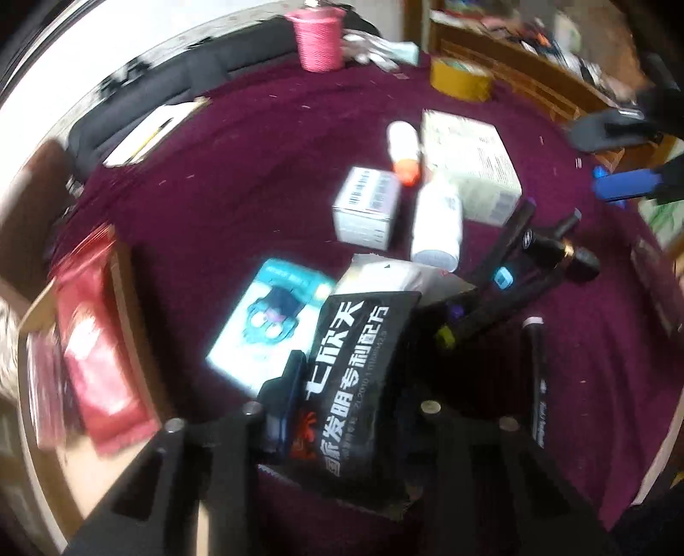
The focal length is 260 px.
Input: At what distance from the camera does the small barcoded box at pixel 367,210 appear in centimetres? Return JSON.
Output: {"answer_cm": 15.4}
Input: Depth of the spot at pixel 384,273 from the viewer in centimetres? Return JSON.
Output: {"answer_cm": 11.4}
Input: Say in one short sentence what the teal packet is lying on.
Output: The teal packet is lying on a dark purple cloth.
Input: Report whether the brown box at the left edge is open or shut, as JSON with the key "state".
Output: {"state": "open"}
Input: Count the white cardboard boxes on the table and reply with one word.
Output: Two
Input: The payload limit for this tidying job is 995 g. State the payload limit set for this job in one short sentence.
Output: The payload limit is 995 g.
